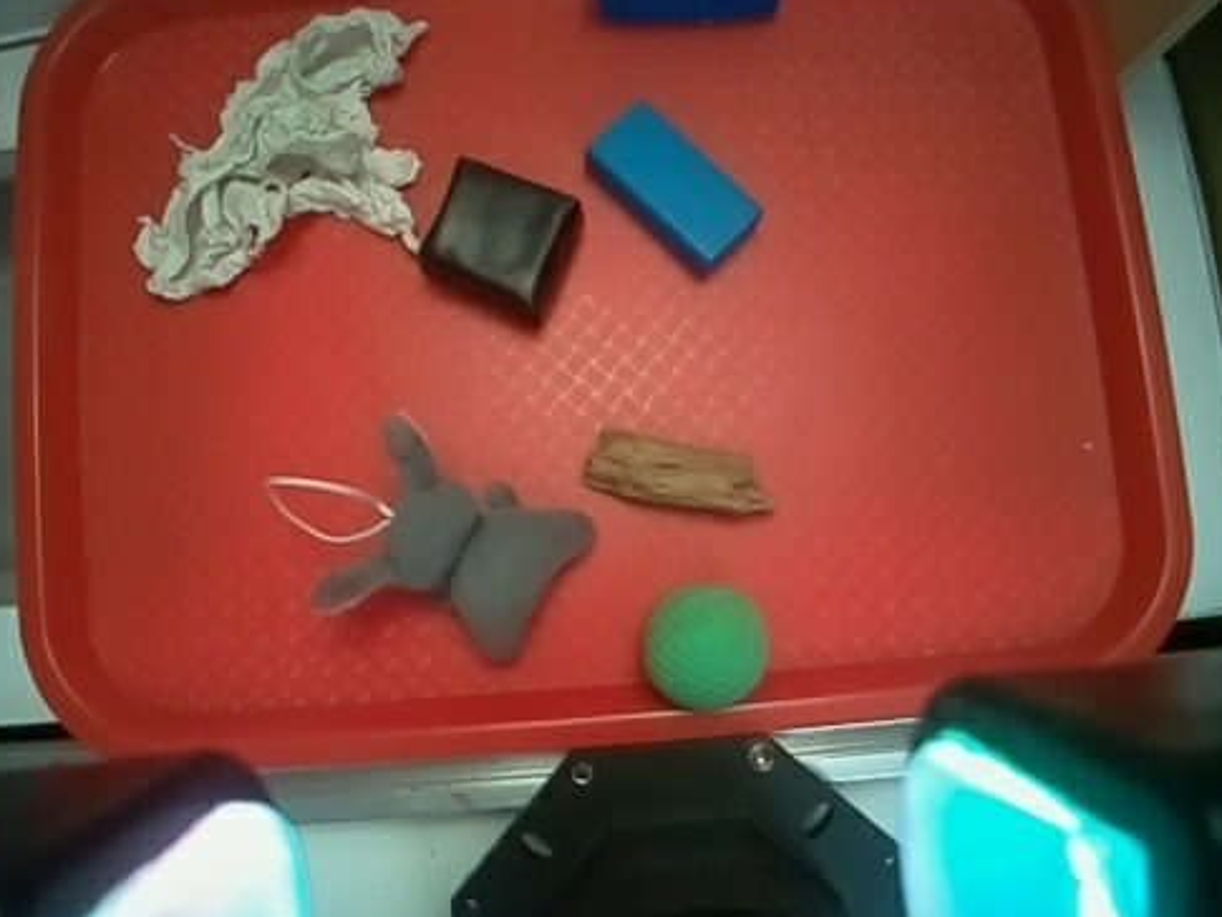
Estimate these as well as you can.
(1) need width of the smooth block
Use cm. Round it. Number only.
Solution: 3
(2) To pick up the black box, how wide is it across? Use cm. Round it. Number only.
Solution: 5
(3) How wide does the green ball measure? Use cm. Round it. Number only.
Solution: 4
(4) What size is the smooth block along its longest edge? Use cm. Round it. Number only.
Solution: 6
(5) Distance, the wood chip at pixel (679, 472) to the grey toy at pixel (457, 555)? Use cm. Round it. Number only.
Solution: 8
